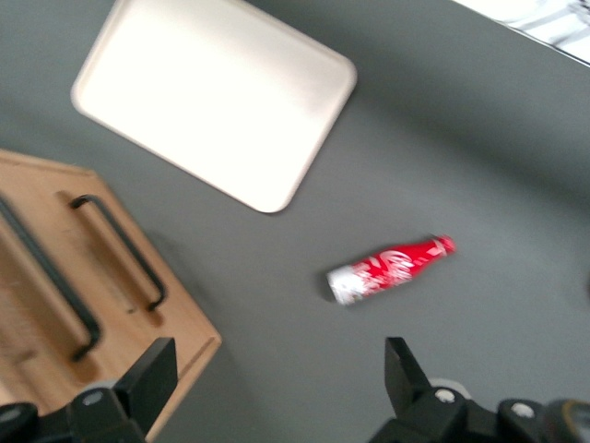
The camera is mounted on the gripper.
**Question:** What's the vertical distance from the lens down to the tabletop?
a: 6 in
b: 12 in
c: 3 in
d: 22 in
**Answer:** d

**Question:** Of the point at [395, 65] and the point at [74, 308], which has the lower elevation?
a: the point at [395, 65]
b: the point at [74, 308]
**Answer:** a

